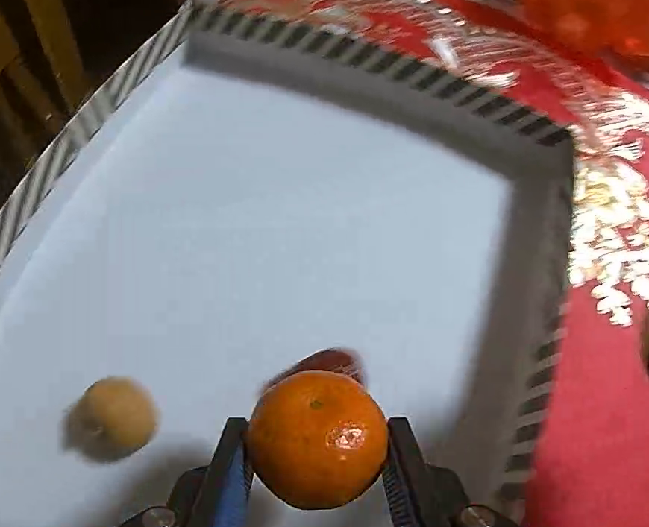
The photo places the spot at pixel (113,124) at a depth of 211 mm.
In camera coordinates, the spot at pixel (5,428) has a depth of 148 mm.
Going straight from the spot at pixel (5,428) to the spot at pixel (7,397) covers 13 mm.
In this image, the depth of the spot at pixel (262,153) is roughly 223 mm.
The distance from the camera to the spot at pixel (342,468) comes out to 94 mm.
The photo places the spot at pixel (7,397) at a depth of 154 mm.
